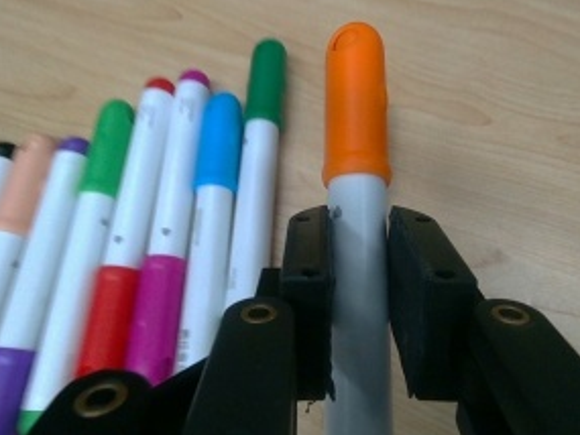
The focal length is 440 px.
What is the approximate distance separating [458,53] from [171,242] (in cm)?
15.6

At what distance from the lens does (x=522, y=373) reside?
5.6cm

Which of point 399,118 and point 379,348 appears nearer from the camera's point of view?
point 379,348

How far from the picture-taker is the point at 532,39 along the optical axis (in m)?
0.204

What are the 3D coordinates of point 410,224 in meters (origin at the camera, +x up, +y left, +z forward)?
(-0.001, -0.025, 0.091)

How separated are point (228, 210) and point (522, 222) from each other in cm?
11.6

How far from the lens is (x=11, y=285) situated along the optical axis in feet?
0.570

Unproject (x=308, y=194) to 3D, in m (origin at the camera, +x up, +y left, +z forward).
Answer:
(0.010, -0.008, 0.185)

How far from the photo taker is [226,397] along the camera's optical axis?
5.5 cm

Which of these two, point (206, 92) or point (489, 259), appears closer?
point (489, 259)

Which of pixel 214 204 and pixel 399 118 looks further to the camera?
pixel 399 118

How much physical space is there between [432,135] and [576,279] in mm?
81

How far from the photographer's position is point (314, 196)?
0.185 m

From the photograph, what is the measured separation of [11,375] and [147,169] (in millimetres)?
88

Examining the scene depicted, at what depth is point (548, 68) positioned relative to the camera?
0.197 metres

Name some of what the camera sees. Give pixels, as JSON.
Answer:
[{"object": "orange-capped marker", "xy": [355, 94]}]

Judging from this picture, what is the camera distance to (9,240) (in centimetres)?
17.8

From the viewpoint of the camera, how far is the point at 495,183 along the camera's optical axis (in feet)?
0.583
